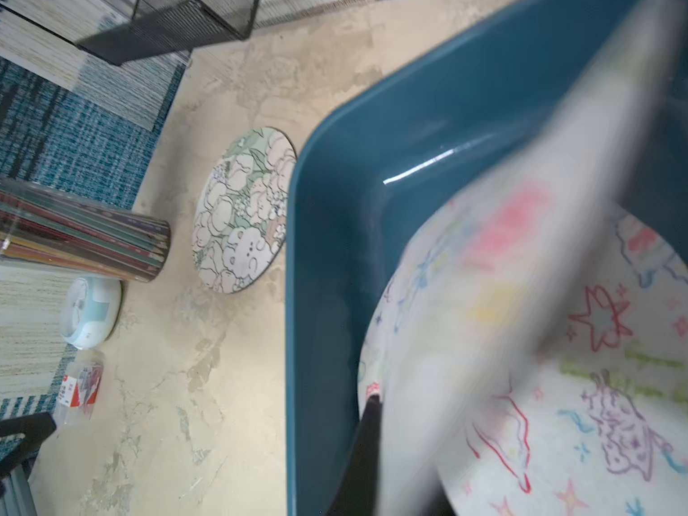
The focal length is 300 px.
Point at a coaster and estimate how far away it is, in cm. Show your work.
Pixel: (239, 224)
Edges: (230, 292), (253, 129)
Span in the image = √((253 - 230)² + (292 - 129)²) = 165 px
Real span ≈ 18.3 cm
Distance = focal length · real span / span in the image = 300 · 18.3 / 165 = 33.3 cm
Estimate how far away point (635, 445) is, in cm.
11.3
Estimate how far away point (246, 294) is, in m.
0.312
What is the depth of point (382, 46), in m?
0.294
